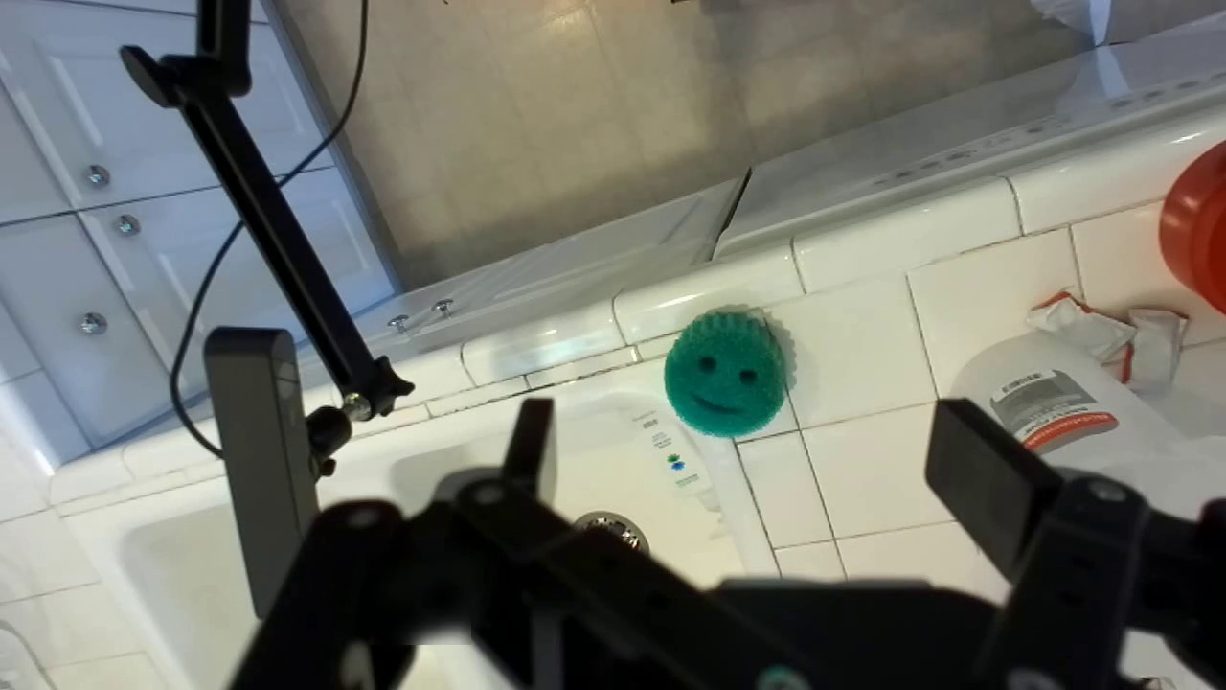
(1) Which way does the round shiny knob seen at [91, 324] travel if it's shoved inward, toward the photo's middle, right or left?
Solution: Right
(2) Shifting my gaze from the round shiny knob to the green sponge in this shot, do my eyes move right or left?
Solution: Right
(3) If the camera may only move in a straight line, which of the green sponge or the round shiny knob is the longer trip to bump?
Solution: The round shiny knob
